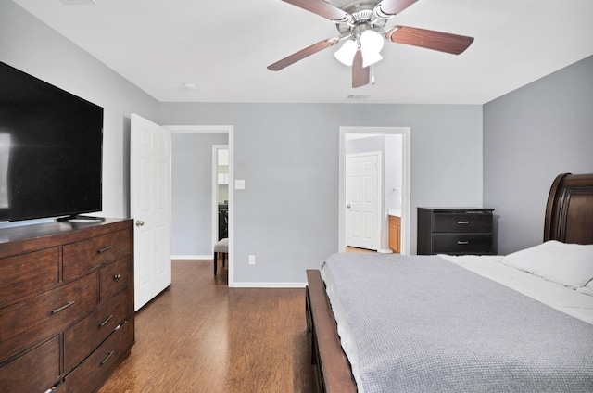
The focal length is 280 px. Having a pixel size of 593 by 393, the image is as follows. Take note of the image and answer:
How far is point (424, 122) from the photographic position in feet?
12.0

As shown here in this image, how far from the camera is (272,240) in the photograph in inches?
143

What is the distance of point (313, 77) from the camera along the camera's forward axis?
282cm

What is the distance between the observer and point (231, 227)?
362 centimetres

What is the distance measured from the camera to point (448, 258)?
7.59ft

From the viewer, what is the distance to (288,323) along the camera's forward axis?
2.64 meters

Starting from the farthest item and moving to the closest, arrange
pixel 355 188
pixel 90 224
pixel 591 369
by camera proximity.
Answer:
pixel 355 188, pixel 90 224, pixel 591 369

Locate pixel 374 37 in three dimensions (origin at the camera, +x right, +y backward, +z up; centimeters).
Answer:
(43, -157, 88)

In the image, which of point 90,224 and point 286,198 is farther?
point 286,198

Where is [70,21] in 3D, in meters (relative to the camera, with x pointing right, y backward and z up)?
(-1.53, -1.92, 1.18)

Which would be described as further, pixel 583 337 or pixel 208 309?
pixel 208 309

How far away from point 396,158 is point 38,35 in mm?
5164

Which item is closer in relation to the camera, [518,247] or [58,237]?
[58,237]

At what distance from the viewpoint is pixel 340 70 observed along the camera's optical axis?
2674 mm

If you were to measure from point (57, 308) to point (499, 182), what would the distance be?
4.19m

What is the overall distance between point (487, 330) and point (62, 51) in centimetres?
310

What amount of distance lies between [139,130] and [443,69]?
303 cm

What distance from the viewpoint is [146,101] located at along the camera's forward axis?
3324 millimetres

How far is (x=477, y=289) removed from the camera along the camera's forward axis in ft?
4.97

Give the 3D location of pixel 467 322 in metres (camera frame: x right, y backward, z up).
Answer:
(0.69, -1.14, -0.51)

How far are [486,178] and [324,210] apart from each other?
2110 millimetres

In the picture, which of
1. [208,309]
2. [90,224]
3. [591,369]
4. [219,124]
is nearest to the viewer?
[591,369]

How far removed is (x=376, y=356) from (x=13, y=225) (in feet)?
7.16
